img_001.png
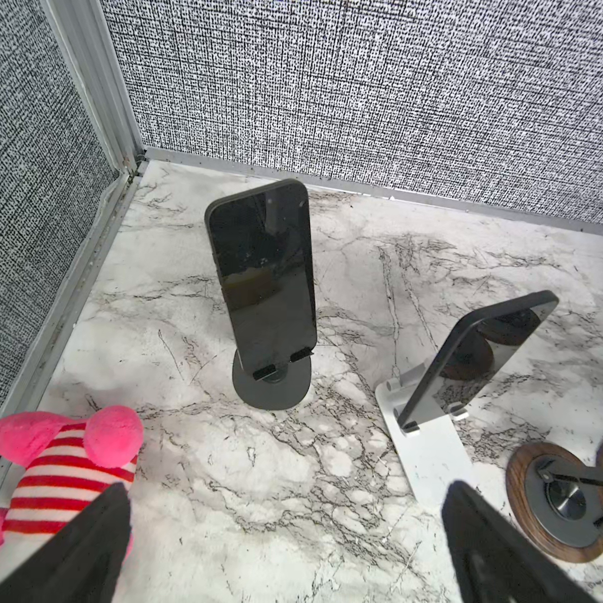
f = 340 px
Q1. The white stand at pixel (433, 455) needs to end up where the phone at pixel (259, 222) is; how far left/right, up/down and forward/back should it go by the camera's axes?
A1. left 15.8 centimeters, then up 18.3 centimeters, then back 10.3 centimeters

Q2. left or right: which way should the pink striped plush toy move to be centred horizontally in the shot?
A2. right

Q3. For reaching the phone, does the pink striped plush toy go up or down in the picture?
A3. up

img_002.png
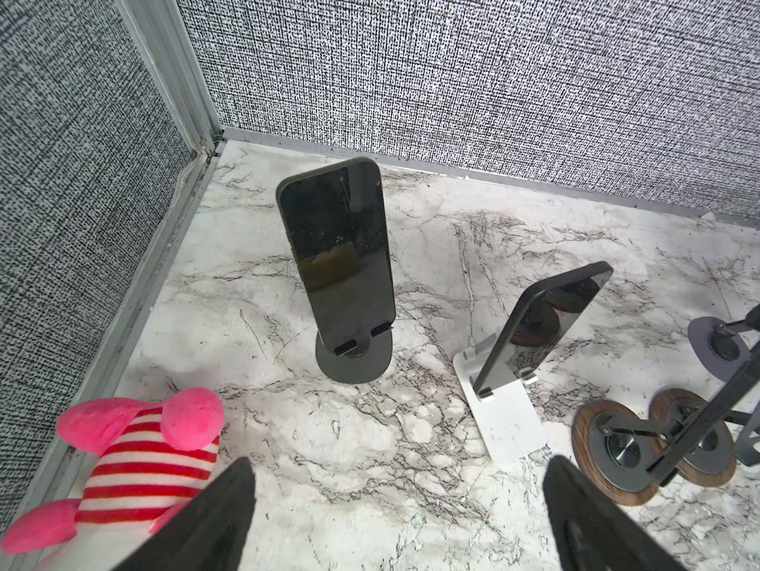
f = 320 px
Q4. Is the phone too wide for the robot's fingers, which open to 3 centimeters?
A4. yes

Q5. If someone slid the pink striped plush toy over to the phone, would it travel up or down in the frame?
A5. up

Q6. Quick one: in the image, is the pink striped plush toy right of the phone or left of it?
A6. left

